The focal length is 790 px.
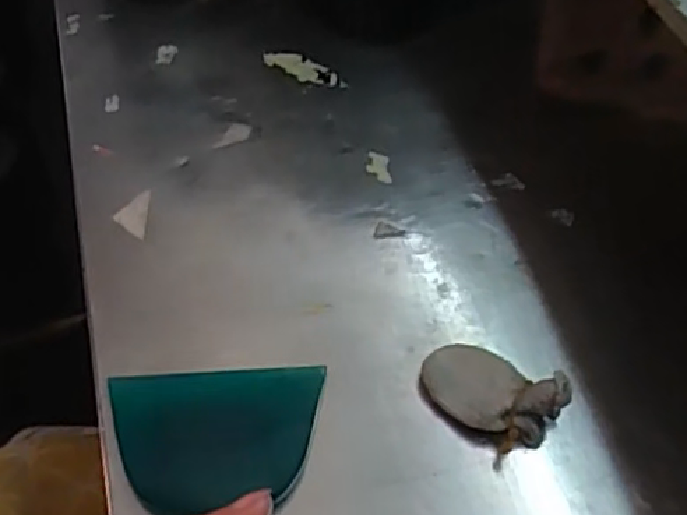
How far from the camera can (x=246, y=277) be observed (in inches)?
14.05

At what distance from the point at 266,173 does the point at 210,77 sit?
0.078 metres

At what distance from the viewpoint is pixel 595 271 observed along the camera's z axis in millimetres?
369

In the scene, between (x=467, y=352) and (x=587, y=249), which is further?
(x=587, y=249)

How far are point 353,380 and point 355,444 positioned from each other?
1.10 inches

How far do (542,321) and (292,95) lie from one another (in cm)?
18.3

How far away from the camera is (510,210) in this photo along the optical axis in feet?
1.273

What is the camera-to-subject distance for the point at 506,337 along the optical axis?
345mm

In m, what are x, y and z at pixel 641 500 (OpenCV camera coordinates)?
(0.111, 0.091, 0.303)

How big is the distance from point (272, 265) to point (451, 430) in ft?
0.355

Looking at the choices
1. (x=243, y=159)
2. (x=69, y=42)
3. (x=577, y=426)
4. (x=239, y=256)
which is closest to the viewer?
(x=577, y=426)

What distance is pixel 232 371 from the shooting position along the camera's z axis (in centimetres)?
32.8

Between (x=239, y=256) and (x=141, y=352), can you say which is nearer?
(x=141, y=352)

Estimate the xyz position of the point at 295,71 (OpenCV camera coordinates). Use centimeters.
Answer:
(-2.7, -10.5, 44.5)

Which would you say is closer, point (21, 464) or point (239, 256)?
point (239, 256)

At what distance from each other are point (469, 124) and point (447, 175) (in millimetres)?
40

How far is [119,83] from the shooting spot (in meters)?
0.436

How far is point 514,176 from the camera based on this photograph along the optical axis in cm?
39.8

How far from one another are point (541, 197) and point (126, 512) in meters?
0.237

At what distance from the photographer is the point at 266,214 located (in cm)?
38.4

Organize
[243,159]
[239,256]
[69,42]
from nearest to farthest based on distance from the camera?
[239,256] → [243,159] → [69,42]

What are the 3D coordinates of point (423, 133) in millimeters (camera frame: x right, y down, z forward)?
(42, -66, 420)

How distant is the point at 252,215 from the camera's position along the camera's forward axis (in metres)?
0.383
